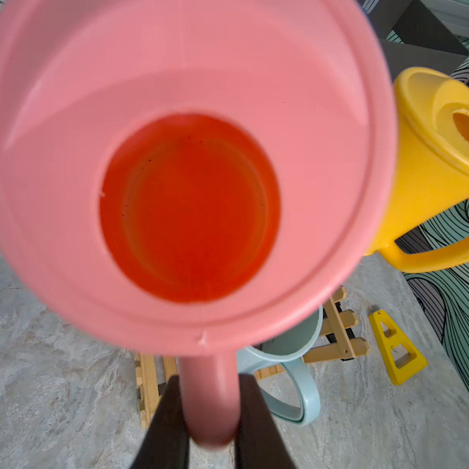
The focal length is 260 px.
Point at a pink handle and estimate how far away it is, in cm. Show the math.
Location: (209, 382)
Edge pixels: (182, 404), (239, 398)
Apparent span = √((239 − 182)² + (404 − 398)²) = 57 px
Real span ≈ 1.4 cm
Depth = focal length × real span / apparent span = 260 × 1.4 / 57 = 6.4 cm
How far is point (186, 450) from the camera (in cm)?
6.2
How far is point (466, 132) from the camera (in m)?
0.186
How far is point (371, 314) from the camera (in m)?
0.570
